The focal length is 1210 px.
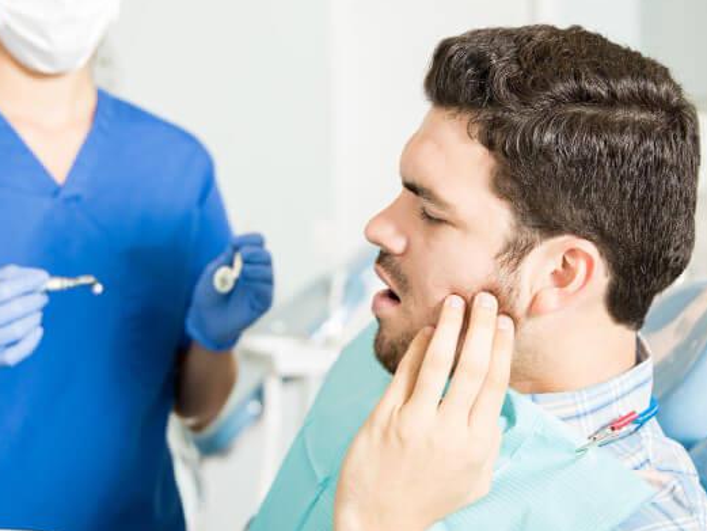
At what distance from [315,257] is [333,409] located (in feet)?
10.6

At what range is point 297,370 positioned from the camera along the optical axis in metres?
2.44

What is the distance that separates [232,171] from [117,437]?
117 inches

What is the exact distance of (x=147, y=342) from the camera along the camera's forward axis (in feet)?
4.69

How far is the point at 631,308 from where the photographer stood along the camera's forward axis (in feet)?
3.47

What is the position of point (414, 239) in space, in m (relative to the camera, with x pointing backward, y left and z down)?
(-1.04, -0.05, -0.02)

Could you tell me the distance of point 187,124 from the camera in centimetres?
428

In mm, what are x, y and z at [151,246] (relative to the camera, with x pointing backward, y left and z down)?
(-1442, 239, -23)

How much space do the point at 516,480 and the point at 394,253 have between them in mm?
222

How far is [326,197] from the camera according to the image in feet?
14.5

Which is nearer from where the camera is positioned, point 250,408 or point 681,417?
point 681,417

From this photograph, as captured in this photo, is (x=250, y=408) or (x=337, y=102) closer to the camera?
(x=250, y=408)

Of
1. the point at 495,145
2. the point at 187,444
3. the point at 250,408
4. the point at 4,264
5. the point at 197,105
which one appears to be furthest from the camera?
the point at 197,105

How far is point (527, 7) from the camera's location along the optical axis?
462cm

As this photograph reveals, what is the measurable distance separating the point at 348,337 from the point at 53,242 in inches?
46.5

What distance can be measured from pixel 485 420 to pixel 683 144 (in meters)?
0.34

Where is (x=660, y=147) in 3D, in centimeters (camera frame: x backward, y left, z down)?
(-101, -26, -10)

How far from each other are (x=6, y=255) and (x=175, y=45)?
9.90ft

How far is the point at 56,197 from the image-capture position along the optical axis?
1.39m

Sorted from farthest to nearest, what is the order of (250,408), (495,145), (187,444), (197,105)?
(197,105)
(250,408)
(187,444)
(495,145)

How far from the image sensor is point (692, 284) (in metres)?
1.29

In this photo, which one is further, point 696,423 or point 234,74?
point 234,74

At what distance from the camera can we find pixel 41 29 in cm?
139
